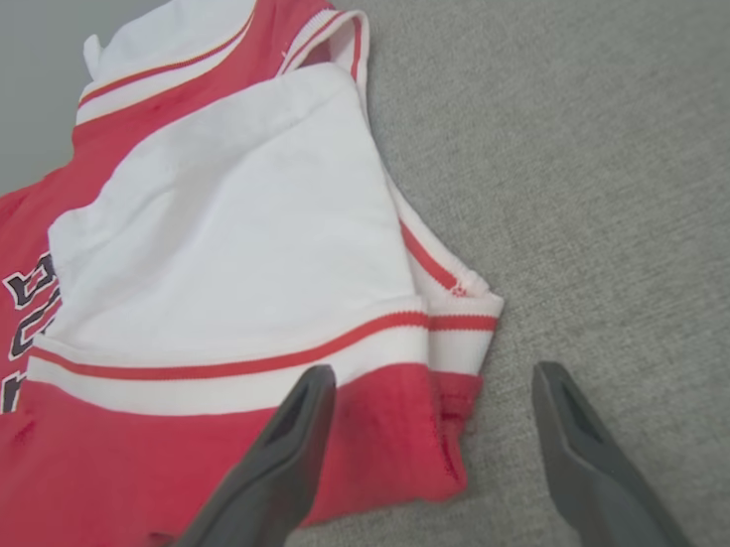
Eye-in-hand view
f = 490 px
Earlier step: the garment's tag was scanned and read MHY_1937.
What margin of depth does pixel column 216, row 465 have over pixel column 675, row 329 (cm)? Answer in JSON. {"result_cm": 3.9}
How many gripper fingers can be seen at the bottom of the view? Two fingers
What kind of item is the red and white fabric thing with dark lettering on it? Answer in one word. Jersey
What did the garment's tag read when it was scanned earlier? It read MHY_1937
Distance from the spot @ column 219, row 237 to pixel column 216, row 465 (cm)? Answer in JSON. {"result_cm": 7.4}
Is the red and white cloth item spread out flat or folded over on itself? It is folded over on itself.
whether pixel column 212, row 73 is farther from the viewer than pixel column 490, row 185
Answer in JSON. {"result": true}
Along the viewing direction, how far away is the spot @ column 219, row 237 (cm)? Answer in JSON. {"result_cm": 16.8}
